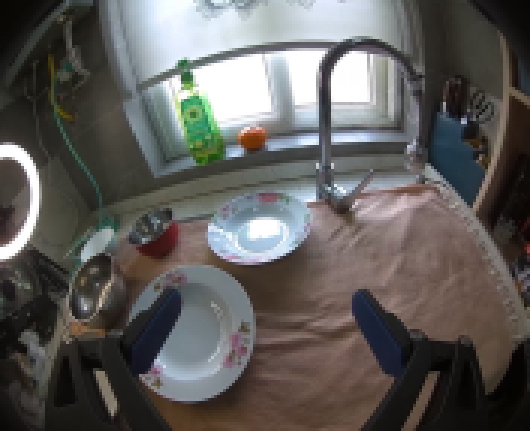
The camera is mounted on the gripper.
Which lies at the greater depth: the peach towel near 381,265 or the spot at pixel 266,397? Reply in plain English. Measured from the camera, the farther of the peach towel near 381,265 and the spot at pixel 266,397 is the peach towel near 381,265.
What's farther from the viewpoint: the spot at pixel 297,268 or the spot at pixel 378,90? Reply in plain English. Out of the spot at pixel 297,268 and the spot at pixel 378,90, the one further from the camera is the spot at pixel 378,90.
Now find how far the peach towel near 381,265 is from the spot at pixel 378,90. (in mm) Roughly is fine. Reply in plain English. The distance from the spot at pixel 378,90 to the peach towel near 381,265 is 591 mm.
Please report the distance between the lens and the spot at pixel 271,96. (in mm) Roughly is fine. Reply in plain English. The depth of the spot at pixel 271,96 is 504 mm.
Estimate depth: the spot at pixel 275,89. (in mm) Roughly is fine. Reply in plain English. Looking through the camera, the spot at pixel 275,89 is about 475 mm away.
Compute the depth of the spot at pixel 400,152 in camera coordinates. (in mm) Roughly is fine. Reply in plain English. Along the camera's viewing axis, the spot at pixel 400,152 is 479 mm out.
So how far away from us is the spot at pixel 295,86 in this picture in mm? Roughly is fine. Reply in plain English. Measured from the camera, the spot at pixel 295,86 is 491 mm away.
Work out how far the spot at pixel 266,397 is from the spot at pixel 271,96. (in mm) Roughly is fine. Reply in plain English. The distance of the spot at pixel 266,397 from the spot at pixel 271,96 is about 669 mm.
